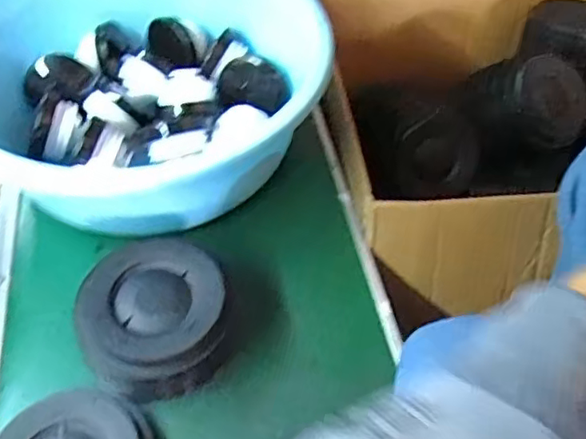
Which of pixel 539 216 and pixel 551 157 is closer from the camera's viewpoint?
pixel 539 216

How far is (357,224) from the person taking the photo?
62.7 centimetres

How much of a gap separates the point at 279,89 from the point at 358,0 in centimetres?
27.3

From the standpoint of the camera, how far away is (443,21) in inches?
36.74

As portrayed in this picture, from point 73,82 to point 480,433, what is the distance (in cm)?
68.9

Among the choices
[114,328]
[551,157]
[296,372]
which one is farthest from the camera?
[551,157]

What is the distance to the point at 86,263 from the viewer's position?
60.4 cm

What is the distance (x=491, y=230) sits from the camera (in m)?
0.61

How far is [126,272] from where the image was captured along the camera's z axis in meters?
0.52

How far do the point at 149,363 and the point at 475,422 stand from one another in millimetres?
310

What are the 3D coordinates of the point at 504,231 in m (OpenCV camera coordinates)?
(0.209, 0.011, 0.612)

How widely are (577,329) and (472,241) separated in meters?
0.38

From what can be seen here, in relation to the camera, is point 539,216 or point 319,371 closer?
point 319,371

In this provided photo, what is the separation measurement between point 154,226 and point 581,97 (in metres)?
0.58

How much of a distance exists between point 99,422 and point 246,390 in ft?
0.38

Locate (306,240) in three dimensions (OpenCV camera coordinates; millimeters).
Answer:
(14, 21, 640)

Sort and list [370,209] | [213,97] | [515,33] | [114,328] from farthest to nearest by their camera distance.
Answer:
[515,33] → [213,97] → [370,209] → [114,328]

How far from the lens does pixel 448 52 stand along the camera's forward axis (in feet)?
3.26

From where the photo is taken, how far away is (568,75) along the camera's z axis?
797mm

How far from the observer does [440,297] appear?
642mm

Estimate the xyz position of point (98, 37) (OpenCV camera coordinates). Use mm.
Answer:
(-224, -211, 710)

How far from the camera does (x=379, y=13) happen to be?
0.92 metres

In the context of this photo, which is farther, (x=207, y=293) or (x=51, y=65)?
(x=51, y=65)
